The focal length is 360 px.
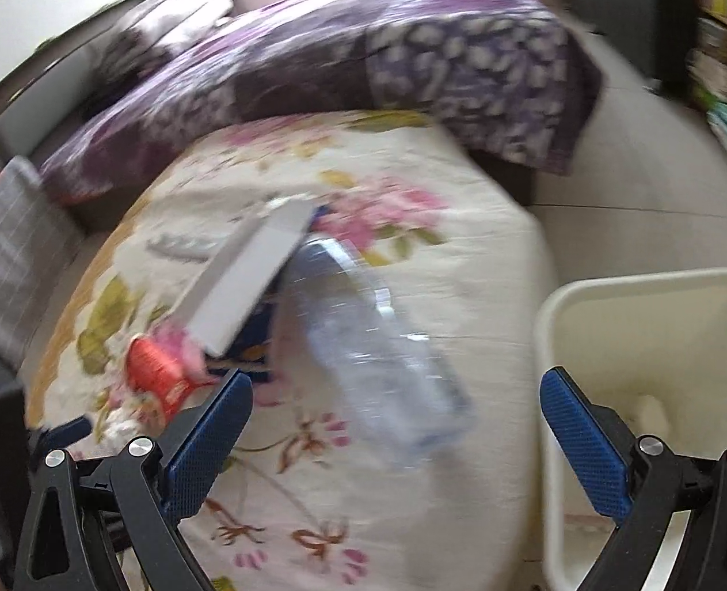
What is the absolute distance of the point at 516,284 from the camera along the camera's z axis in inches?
9.31

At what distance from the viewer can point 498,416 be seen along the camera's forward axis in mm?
193

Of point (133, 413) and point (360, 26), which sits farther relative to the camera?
point (360, 26)

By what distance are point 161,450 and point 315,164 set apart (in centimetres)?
35.9

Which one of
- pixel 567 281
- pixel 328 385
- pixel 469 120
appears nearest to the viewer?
pixel 328 385

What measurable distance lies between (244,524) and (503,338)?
0.707 feet

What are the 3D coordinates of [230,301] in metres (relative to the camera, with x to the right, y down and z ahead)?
(-0.093, 0.005, 0.235)

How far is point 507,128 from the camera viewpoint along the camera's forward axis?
15.91 inches

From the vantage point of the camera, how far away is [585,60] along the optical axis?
1.180 feet

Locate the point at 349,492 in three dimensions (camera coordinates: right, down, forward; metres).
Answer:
(-0.011, 0.120, 0.193)

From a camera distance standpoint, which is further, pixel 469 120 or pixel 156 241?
pixel 469 120

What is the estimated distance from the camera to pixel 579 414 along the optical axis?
78mm

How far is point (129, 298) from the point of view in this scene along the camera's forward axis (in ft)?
1.194

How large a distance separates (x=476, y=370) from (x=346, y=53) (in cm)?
47.4

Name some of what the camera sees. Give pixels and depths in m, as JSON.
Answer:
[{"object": "red cup", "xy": [160, 374], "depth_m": 0.235}, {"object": "white bin", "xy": [669, 388], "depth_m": 0.287}, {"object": "purple patterned cover", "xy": [370, 54], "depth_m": 0.428}]

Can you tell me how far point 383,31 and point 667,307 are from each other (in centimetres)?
50.0

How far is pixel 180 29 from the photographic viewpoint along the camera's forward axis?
1.202 m

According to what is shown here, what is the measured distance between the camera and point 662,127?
0.625 meters
